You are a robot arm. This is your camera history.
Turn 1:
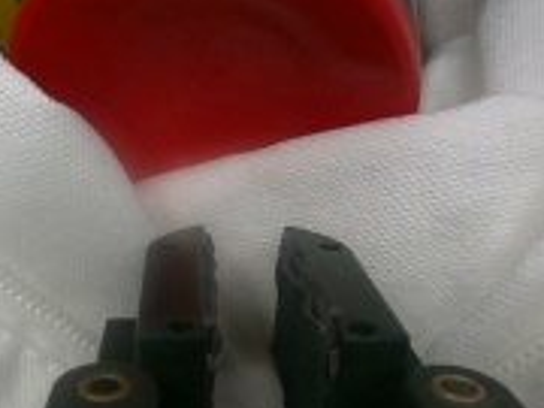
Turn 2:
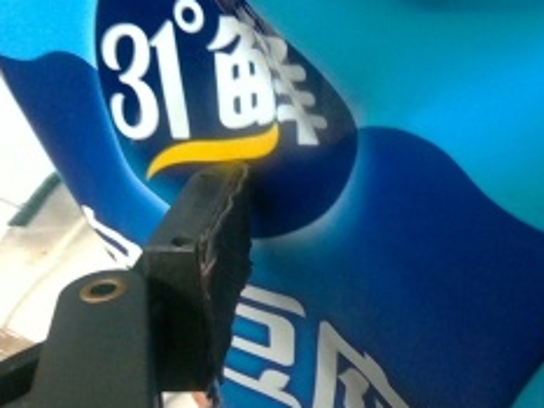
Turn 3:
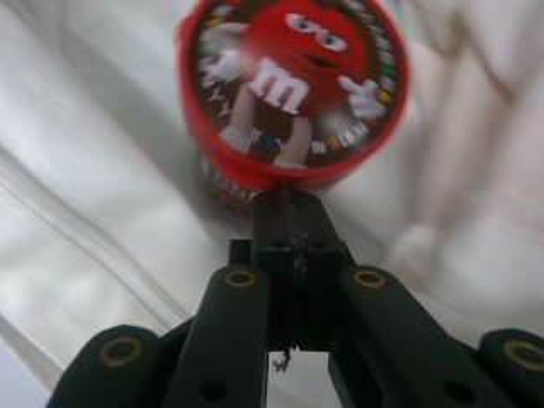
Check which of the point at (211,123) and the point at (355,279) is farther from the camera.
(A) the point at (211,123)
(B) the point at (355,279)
A
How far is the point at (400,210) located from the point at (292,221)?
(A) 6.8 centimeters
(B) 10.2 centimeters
B
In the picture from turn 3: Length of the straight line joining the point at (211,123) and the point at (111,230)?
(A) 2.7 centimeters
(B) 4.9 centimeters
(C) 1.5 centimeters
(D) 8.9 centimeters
B
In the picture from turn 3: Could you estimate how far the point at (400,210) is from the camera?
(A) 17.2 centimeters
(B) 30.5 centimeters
A
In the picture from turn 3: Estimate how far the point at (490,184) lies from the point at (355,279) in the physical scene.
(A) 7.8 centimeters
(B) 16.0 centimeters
A
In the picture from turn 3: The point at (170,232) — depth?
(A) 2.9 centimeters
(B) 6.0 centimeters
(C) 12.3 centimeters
C
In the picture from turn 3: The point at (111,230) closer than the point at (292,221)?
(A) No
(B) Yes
A
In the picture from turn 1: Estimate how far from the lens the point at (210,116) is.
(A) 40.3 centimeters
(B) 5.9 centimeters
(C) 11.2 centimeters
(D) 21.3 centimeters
C
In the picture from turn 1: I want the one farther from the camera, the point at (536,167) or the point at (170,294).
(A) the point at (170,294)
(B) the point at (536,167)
B
